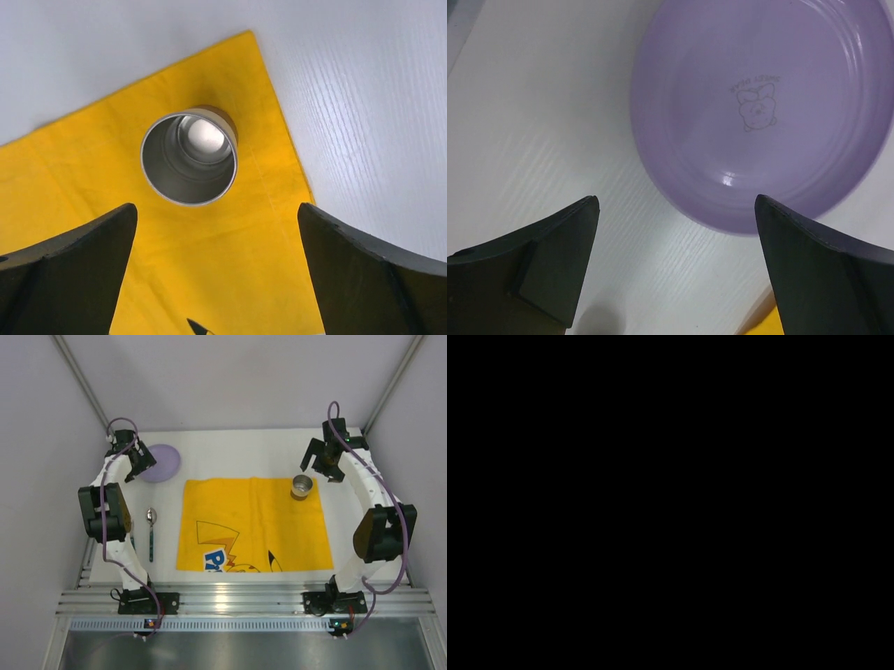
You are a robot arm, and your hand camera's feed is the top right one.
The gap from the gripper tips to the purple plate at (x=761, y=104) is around 0.113 m.
